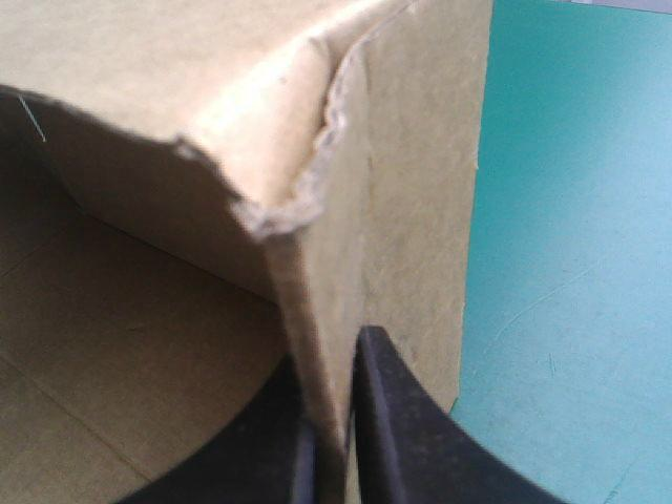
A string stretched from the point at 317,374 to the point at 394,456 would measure 2 cm.
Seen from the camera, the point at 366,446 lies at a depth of 9 cm.
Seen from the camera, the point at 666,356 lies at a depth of 24 cm.
